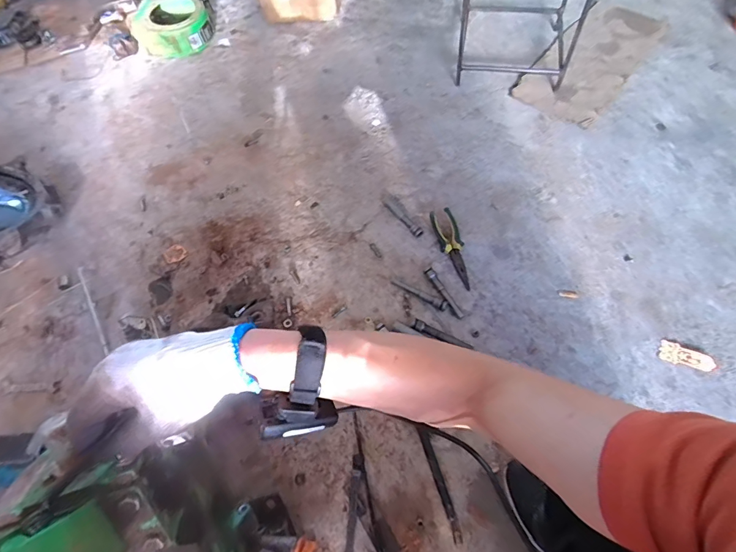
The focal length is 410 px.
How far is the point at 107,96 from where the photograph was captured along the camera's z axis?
4.102ft

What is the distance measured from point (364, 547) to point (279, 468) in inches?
7.72

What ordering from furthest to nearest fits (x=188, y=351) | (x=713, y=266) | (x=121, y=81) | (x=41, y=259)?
(x=121, y=81)
(x=41, y=259)
(x=713, y=266)
(x=188, y=351)

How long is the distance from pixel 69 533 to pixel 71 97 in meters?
1.370

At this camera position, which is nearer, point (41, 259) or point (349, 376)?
point (349, 376)

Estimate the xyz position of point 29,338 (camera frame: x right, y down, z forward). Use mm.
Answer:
(-721, 134, 873)

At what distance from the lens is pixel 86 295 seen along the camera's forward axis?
903mm

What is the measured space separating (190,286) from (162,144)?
470mm

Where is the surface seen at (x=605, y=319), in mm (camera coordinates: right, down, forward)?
(483, 89, 833)

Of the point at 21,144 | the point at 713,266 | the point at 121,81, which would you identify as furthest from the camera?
the point at 121,81

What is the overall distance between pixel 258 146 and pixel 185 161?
0.198m

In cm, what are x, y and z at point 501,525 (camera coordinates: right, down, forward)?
(22.2, 41.6, 68.2)

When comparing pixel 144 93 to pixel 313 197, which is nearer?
pixel 313 197

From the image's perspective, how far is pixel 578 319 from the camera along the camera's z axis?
2.743 ft

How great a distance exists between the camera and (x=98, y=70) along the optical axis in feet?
4.296

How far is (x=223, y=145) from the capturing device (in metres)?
1.122

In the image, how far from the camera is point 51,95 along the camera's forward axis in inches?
49.85

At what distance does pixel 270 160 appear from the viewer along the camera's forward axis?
3.627 ft

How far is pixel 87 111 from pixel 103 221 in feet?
1.469

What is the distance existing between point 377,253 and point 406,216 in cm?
12.1

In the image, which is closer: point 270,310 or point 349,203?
point 270,310

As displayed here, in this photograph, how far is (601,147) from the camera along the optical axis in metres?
0.998

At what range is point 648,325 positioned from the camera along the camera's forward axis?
82.1 centimetres
